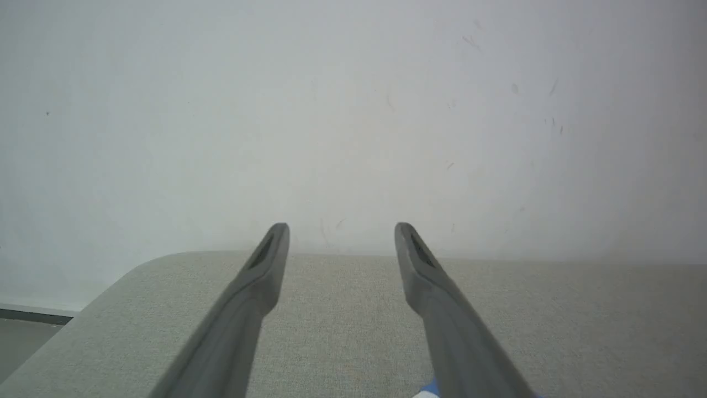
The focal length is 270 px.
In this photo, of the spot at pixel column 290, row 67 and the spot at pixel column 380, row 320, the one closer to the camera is the spot at pixel column 380, row 320.
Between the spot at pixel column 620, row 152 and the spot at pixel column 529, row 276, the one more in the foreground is the spot at pixel column 529, row 276.
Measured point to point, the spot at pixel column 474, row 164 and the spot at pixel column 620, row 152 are 262 mm apart.
